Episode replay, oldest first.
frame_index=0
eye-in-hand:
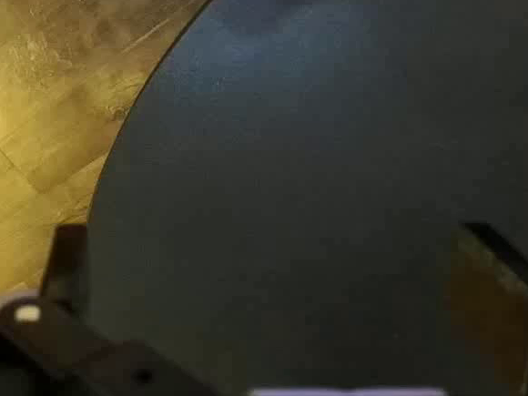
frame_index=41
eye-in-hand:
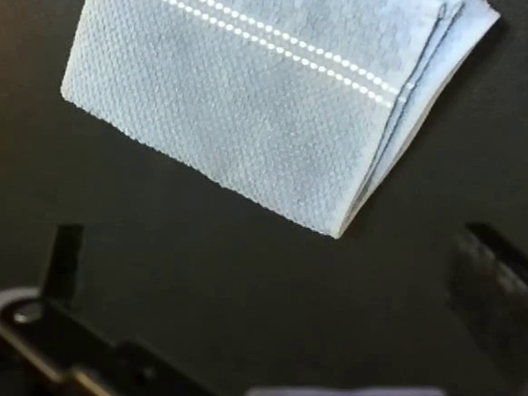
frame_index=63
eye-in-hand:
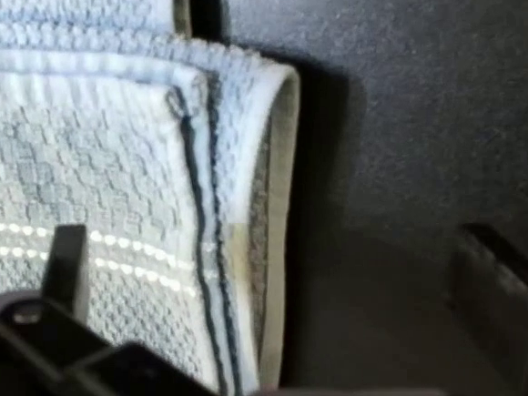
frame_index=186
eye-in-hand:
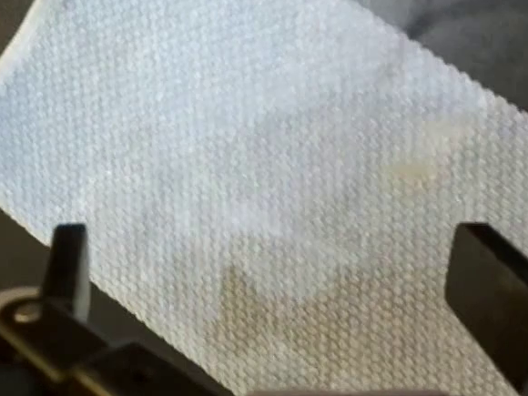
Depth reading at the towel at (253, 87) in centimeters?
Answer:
About 30.8cm from the camera.
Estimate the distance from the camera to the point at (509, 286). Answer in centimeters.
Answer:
The depth is 14.6cm.
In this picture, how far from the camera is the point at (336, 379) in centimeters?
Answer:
Approximately 32.2cm.
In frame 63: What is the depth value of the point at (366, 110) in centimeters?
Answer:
The depth is 20.7cm.
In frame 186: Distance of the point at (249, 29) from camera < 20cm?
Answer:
no
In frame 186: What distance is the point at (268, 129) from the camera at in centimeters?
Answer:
Estimated at 31.0cm.
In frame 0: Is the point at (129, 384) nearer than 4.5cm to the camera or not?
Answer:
no
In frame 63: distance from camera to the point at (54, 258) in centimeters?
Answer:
Close to 13.3cm.
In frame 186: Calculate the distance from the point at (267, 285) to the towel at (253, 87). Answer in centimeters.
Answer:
Straight line: 9.3cm.
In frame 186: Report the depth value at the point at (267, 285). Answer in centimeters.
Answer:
It's about 31.9cm away.
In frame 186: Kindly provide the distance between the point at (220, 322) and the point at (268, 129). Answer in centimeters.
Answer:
About 9.6cm apart.
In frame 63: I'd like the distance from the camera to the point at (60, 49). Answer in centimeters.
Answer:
Estimated at 20.3cm.
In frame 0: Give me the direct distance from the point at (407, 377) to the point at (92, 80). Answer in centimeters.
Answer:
About 96.7cm apart.
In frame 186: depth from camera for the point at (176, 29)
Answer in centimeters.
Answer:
30.8cm from the camera.
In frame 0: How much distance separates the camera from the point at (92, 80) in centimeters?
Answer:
Looks like 136.8cm.
